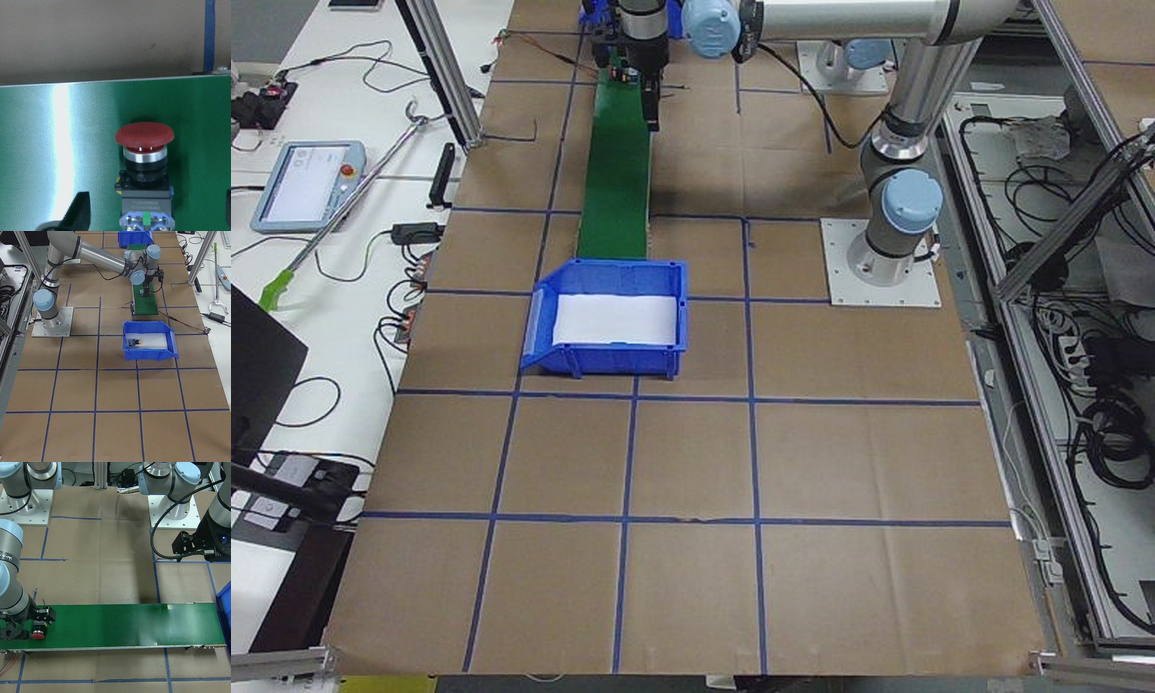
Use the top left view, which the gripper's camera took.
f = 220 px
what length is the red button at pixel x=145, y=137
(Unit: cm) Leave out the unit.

3.9

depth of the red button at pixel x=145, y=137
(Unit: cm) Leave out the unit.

14.2

